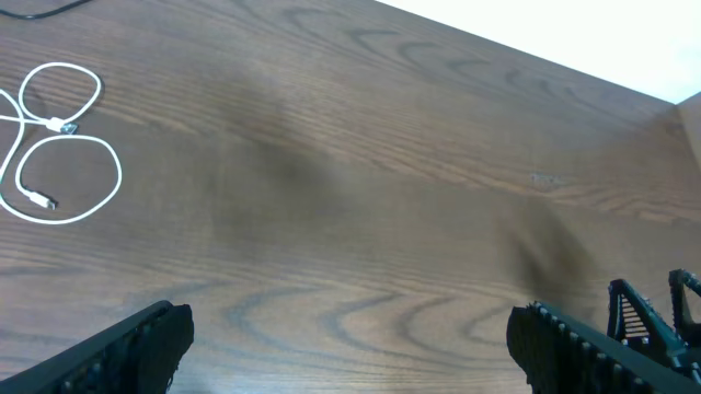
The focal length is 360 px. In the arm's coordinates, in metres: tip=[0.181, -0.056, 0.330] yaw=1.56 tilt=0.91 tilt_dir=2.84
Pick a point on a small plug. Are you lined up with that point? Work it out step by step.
Small plug: at (37, 197)
Spot straight below the gripper: (243, 340)
Offset right in the image ≈ -0.225 m
Offset up in the image ≈ 0.134 m
Image right, in the arm's axes = (cos(yaw), sin(yaw)) = (cos(1.56), sin(1.56)) = (0.011, 1.000)
Image up, in the arm's axes = (-sin(yaw), cos(yaw)) = (-1.000, 0.011)
Move = offset right × image right + offset up × image up = -0.225 × (0.011, 1.000) + 0.134 × (-1.000, 0.011) = (-0.136, -0.224) m
Target = tip + move = (0.181, -0.056) + (-0.136, -0.224) = (0.045, -0.280) m
Length of the move = √((-0.136)² + (-0.224)²) = 0.262 m
Lined up (within 0.02 m)? 0.262 ≥ 0.02, so no
